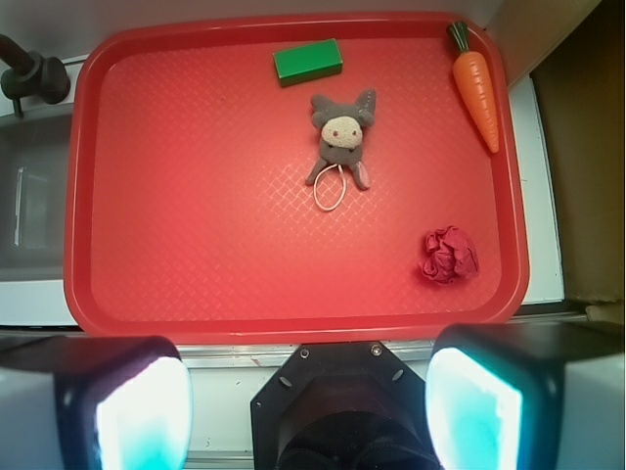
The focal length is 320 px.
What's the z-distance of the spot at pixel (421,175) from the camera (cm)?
I'd estimate 29.2 cm.
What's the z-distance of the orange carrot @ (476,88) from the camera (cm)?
I'd estimate 27.6 cm.
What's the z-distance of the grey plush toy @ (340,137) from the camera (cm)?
I'd estimate 26.2 cm.
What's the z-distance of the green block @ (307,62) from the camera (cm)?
I'd estimate 29.4 cm.
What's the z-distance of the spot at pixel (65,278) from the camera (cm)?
I'd estimate 27.8 cm.
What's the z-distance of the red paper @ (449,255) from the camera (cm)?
I'd estimate 24.6 cm.
